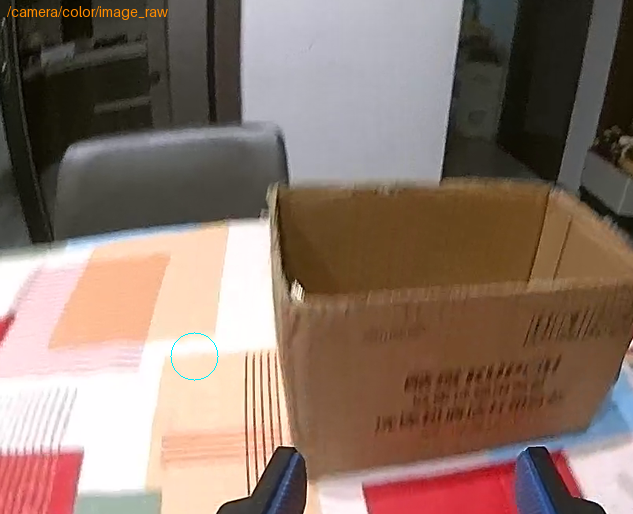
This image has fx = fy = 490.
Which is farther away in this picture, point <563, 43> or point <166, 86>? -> Point <563, 43> sits farther back.
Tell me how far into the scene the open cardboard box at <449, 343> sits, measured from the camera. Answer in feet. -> 0.8 feet or so.
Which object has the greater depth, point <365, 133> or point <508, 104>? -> It would be point <508, 104>.
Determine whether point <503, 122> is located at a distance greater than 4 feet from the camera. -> yes
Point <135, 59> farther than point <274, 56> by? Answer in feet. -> Just about 5.5 feet.
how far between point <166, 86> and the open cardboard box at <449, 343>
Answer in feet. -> ~4.9 feet
